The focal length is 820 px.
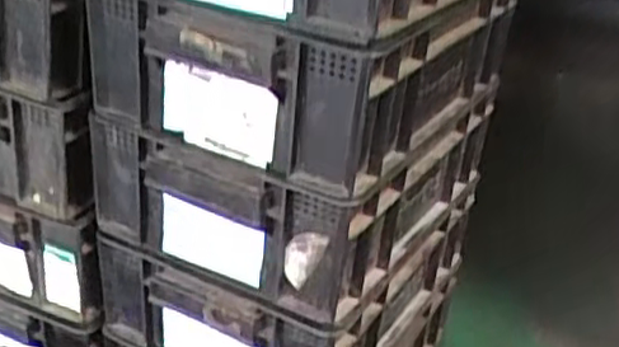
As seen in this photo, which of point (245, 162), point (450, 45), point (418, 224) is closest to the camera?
point (245, 162)

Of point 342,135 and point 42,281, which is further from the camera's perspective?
point 42,281

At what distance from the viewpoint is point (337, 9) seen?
640mm

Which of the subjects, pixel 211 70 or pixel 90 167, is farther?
pixel 90 167

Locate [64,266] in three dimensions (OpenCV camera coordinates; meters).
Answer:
(-0.227, 0.086, 0.745)

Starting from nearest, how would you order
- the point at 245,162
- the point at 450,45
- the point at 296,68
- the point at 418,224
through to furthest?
the point at 296,68, the point at 245,162, the point at 450,45, the point at 418,224

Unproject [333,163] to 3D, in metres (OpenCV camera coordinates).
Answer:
(0.019, -0.008, 0.631)

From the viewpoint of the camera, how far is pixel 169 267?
687mm

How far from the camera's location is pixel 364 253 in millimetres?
640

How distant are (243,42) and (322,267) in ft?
0.59

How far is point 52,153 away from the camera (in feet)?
2.28

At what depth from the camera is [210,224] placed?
64.4 cm

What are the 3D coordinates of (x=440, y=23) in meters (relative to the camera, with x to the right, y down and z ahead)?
(0.101, -0.115, 0.637)

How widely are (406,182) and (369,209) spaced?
0.273 ft

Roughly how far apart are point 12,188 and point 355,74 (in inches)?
14.28

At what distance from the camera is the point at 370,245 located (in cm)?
64.8

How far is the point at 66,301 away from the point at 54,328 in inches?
1.46

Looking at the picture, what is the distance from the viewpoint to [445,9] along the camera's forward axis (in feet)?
2.11

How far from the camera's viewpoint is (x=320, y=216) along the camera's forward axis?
594mm

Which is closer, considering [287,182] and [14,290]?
[287,182]

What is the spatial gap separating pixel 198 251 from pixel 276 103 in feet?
0.54

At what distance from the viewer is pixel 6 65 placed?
677 mm

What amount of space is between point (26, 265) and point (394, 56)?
0.42 metres
